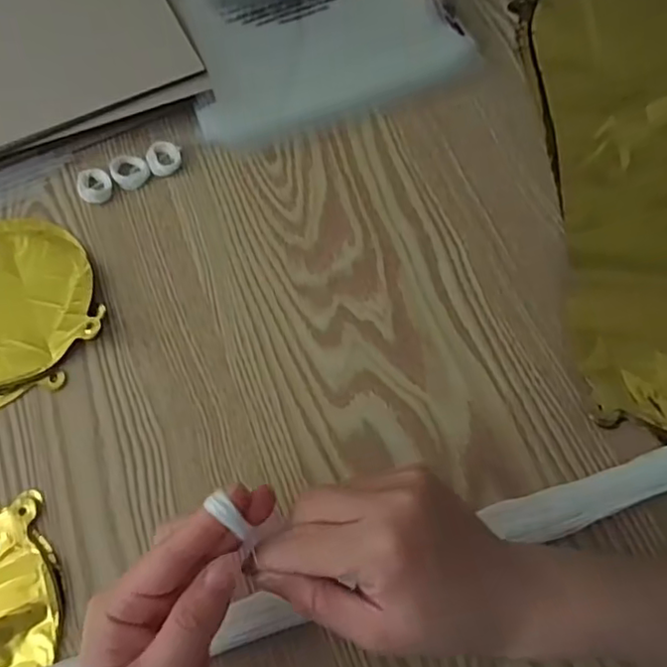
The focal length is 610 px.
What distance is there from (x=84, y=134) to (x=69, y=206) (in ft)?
0.196

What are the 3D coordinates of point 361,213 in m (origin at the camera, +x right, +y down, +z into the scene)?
(0.017, -0.082, 0.429)

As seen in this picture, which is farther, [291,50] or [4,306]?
[291,50]

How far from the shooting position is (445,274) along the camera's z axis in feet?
1.352

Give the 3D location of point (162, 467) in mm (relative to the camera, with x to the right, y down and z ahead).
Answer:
(-103, 81, 354)

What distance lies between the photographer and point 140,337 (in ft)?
1.265

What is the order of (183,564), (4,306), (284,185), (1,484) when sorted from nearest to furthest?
(183,564)
(1,484)
(4,306)
(284,185)

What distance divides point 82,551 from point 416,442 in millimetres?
203

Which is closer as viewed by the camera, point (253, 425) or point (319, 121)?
point (253, 425)

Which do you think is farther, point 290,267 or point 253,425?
point 290,267

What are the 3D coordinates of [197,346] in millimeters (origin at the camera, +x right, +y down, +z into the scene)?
(-89, 9, 384)

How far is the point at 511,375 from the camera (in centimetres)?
38.7

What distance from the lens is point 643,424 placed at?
37.7 cm

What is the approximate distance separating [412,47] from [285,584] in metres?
0.404

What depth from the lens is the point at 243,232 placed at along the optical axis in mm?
419

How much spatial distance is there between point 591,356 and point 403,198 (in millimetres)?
161

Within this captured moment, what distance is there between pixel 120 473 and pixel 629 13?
0.505m

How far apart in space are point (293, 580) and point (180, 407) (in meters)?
0.154

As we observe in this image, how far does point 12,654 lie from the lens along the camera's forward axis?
30.5 centimetres

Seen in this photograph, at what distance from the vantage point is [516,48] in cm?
48.9

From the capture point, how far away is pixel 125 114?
1.455 feet

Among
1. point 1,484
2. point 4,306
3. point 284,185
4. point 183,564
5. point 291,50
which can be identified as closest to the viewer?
point 183,564

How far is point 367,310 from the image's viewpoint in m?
0.398
